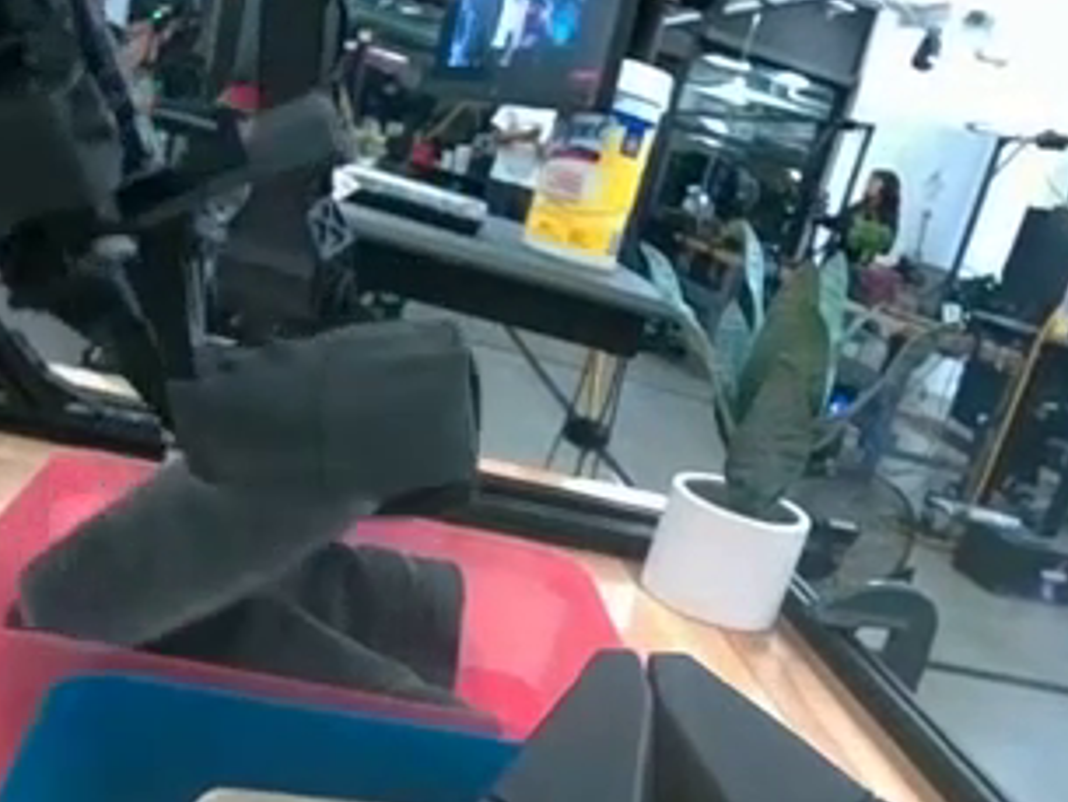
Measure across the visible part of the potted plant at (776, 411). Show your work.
Physical size ≈ 21.5 cm
Edges: (772, 622), (779, 289)
Apparent size = √((779 - 772)² + (622 - 289)²) = 333 px
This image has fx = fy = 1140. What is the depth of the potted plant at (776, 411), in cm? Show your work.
Depth = focal length × physical size / apparent size = 1140 × 21.5 / 333 = 73.6 cm
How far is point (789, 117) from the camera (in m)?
4.667
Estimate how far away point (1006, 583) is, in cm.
375.5
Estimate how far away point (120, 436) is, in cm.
72.0
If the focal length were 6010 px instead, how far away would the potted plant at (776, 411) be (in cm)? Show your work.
Depth = focal length × physical size / apparent size = 6010 × 21.5 / 333 = 388.0 cm
